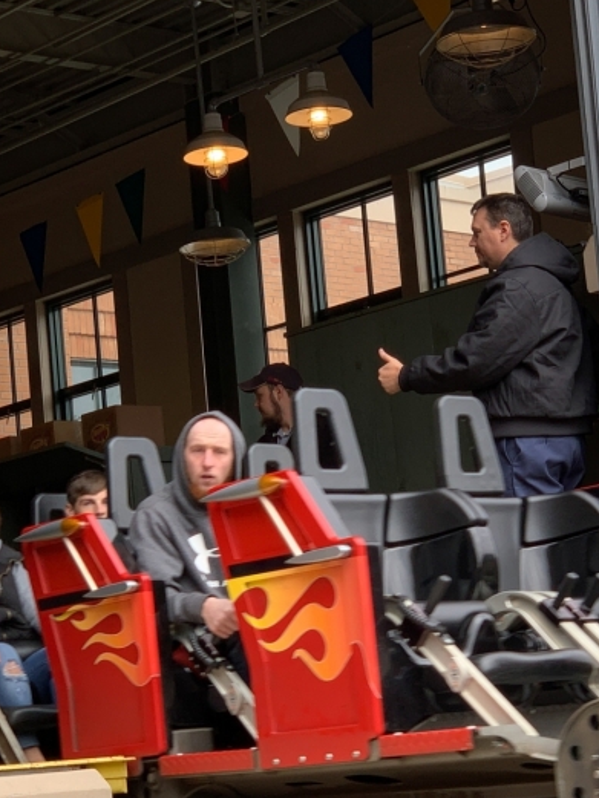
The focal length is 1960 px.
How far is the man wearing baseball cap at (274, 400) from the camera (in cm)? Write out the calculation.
Edges: (270, 364), (270, 443)
Real size ~ 35.3 cm
Size in the image = 443 - 364 = 79 px
Depth = focal length * real size / size in the image = 1960 * 35.3 / 79 = 875.8 cm
